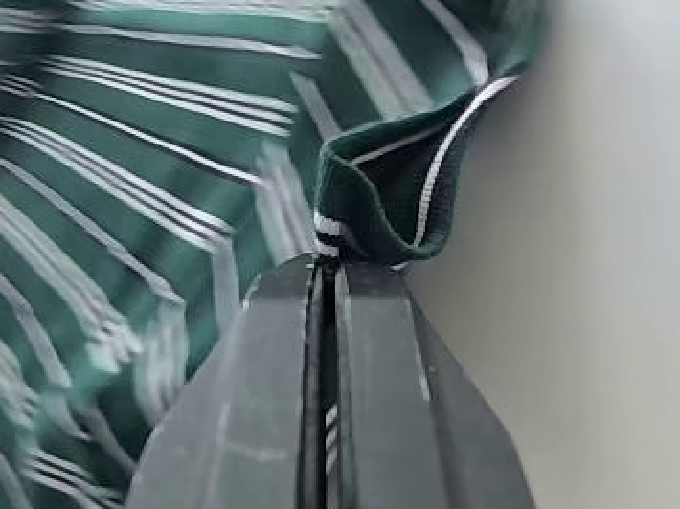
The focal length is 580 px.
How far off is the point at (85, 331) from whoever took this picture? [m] 0.183 metres or so.
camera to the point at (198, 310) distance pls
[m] The camera is 0.154 metres from the point at (198, 310).
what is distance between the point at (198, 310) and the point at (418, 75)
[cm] About 8.3 centimetres apart.
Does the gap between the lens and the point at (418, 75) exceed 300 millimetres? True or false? False
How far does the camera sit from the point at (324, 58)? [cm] Around 15.5 centimetres.
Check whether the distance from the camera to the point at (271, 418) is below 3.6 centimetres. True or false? False
